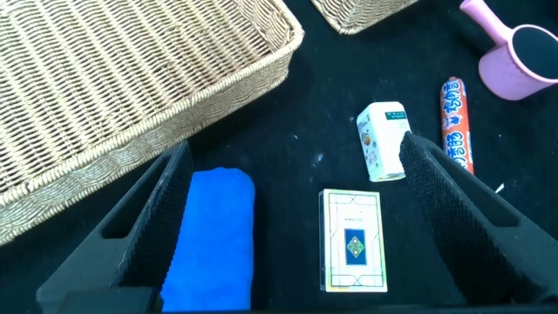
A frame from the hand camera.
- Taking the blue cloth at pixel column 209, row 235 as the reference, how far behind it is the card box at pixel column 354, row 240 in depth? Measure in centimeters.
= 5.2
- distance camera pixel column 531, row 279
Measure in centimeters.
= 6.2
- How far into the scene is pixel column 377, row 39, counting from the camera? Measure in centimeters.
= 38.1
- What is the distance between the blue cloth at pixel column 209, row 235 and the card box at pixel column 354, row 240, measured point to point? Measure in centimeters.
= 13.9
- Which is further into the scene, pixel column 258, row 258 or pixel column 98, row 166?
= pixel column 258, row 258
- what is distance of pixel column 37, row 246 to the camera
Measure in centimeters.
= 24.3
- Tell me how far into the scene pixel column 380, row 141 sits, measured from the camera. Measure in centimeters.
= 28.5
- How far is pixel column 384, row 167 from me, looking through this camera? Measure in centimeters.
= 27.9
